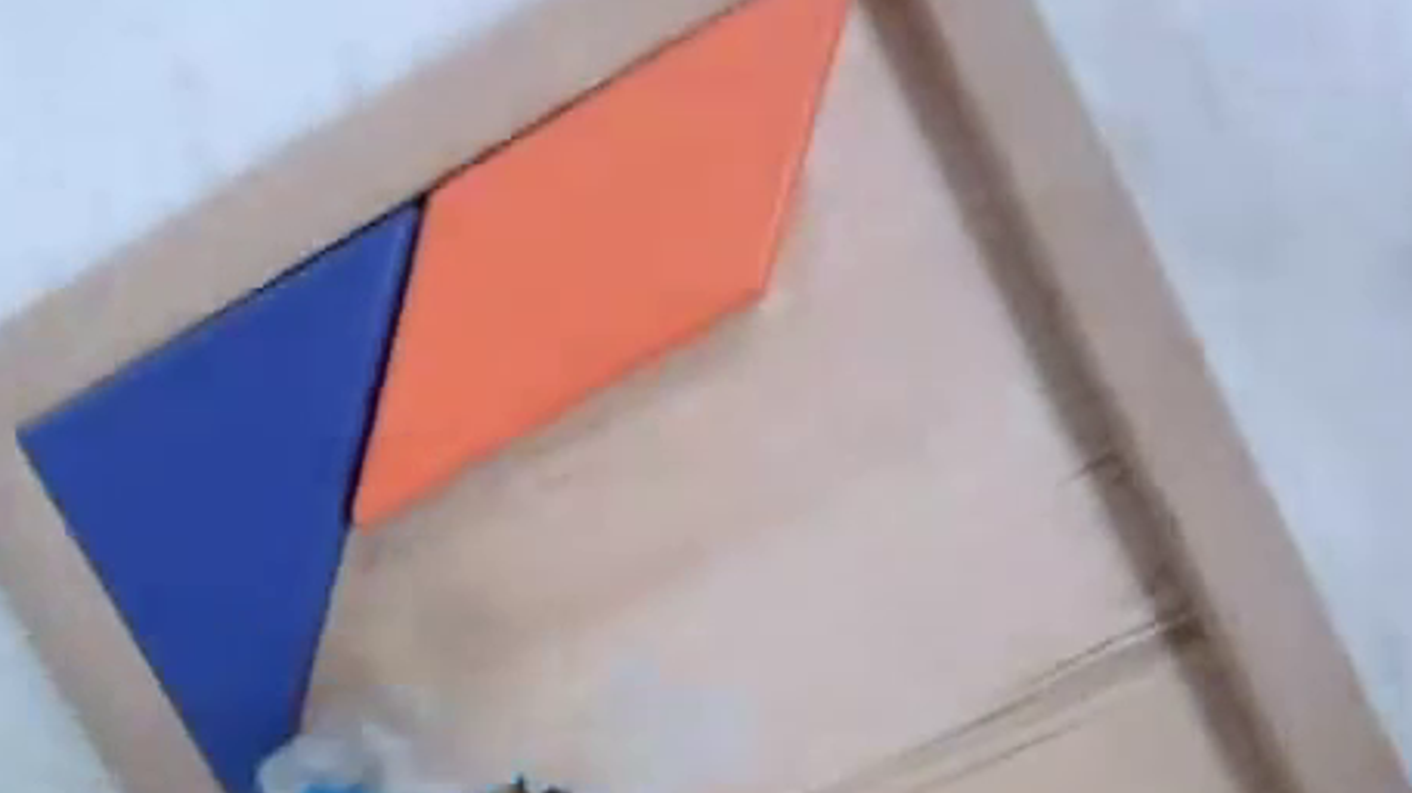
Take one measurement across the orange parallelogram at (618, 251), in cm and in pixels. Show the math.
Actual size ≈ 2.4 cm
Endpoints: (542, 125), (674, 345)
Size in pixels = √((674 - 542)² + (345 - 125)²) = 257 px
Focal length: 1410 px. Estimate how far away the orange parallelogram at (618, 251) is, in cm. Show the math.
Depth = focal length · actual size / size in pixels = 1410 · 2.4 / 257 = 13.2 cm
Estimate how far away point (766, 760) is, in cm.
14.8
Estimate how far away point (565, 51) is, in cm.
13.2
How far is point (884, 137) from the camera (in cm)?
13.5
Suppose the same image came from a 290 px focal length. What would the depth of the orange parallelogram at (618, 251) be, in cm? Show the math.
Depth = focal length · actual size / size in pixels = 290 · 2.4 / 257 = 2.7 cm
